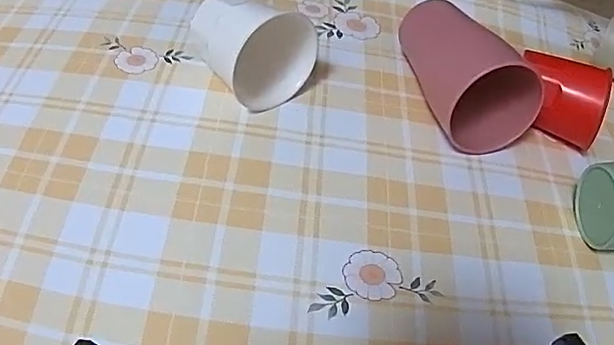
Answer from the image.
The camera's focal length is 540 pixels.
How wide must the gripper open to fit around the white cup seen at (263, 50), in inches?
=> Roughly 3 inches
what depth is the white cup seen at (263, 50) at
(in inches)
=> Roughly 12 inches
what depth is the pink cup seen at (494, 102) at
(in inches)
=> Roughly 14 inches
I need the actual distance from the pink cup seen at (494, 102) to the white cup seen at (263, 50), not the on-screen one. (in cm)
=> Roughly 16 centimeters
